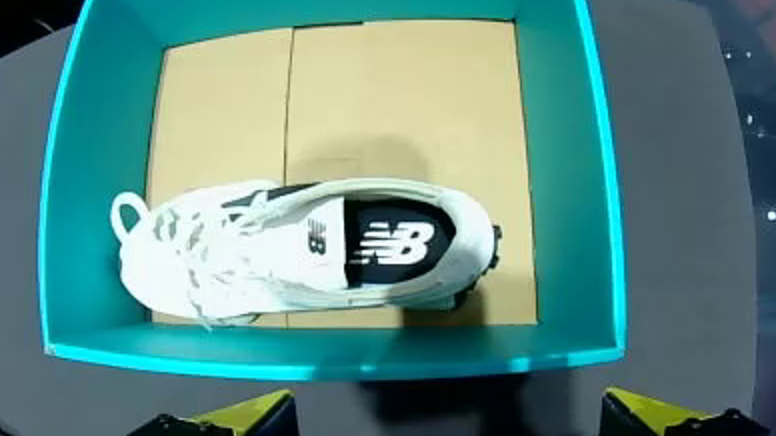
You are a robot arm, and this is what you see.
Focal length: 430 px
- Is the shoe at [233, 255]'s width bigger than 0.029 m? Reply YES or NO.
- YES
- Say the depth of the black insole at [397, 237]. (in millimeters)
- 298 mm
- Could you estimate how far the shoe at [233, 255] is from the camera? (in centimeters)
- 24.0 cm
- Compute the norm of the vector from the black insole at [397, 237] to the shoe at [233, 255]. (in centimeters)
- 11.4 cm
